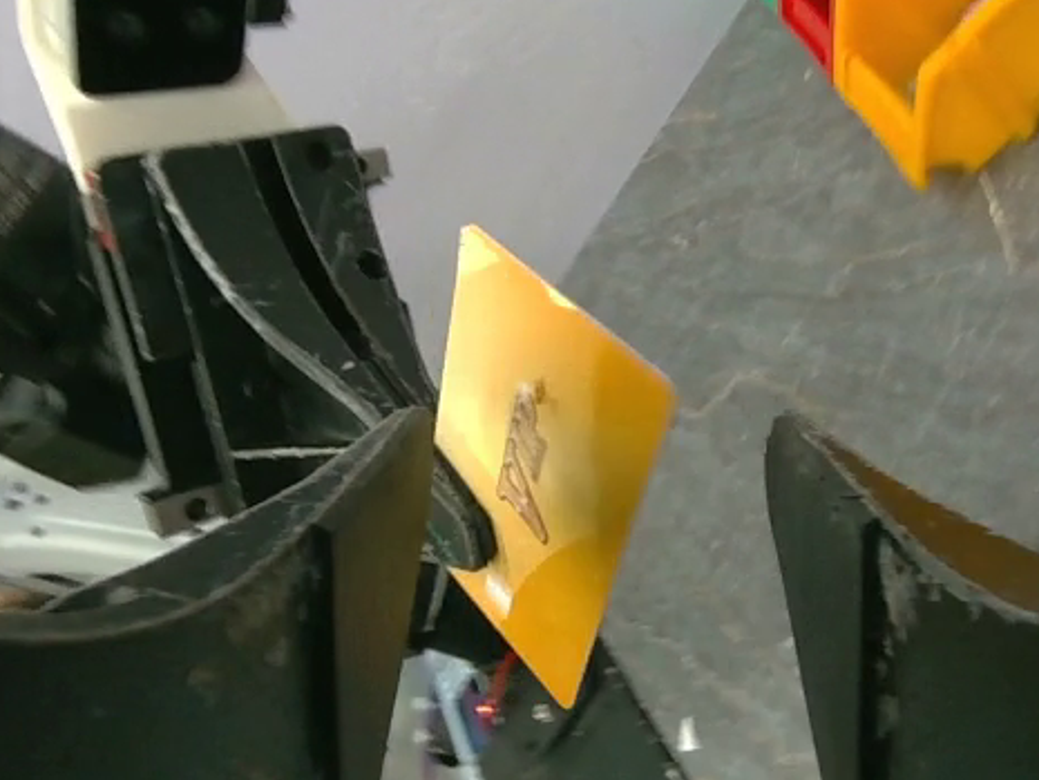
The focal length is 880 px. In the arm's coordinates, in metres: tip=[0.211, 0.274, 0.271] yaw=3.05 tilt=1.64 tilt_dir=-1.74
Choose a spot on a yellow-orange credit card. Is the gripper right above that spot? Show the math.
Yellow-orange credit card: pixel (555, 419)
Going straight down, the gripper lands at: (595, 430)
Offset right in the picture ≈ -0.006 m
Offset up in the picture ≈ 0.002 m
Picture right, in the arm's axes = (cos(yaw), sin(yaw)) = (cos(3.05), sin(3.05)) = (-0.996, 0.091)
Picture up, in the arm's axes = (-sin(yaw), cos(yaw)) = (-0.091, -0.996)
Move = offset right × picture right + offset up × picture up = -0.006 × (-0.996, 0.091) + 0.002 × (-0.091, -0.996) = (0.006, -0.003) m
Goal = tip + move = (0.211, 0.274) + (0.006, -0.003) = (0.217, 0.271) m
Distance to move = √(0.006² + (-0.003)²) = 0.007 m
Lined up (within 0.02 m)? 0.007 < 0.02, so yes
